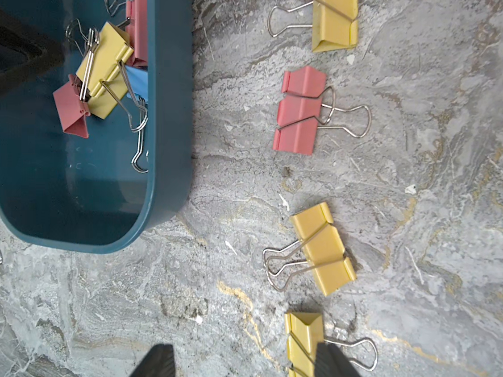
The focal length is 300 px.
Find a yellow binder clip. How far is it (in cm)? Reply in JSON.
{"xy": [319, 241], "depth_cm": 19.3}
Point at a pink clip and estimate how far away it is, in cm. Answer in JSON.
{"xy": [72, 109], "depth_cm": 26.3}
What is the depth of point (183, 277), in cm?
25.3
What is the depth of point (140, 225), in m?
0.18
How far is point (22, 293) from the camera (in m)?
0.34
